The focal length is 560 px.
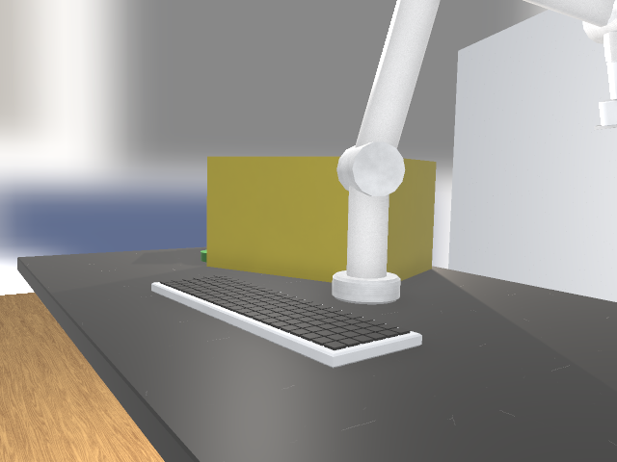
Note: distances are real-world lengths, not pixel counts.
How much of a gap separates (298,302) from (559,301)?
0.42 meters

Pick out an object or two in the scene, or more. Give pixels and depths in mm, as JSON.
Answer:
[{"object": "keyboard", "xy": [290, 320], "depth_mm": 656}]

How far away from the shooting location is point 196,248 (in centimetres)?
139.6

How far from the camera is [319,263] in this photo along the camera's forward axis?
1.00 metres

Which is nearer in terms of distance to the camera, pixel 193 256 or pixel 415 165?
pixel 415 165

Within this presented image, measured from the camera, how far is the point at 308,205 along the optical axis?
3.277 feet

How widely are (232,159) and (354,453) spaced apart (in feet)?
2.56

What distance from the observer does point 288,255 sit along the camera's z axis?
1.03 meters

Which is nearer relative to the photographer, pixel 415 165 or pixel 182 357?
pixel 182 357

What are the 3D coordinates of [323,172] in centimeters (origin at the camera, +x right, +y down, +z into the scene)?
(2.6, -10.2, 97.9)

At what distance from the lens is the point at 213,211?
3.650ft

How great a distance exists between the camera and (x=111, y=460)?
2.17 m

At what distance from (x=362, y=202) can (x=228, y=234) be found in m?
0.36

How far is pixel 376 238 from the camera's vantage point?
2.730 feet

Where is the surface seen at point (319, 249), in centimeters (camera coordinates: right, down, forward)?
(2.0, 3.3, 99.4)

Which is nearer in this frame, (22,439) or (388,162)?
(388,162)

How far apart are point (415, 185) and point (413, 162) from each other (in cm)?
4.5

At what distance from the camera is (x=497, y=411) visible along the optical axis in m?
0.45
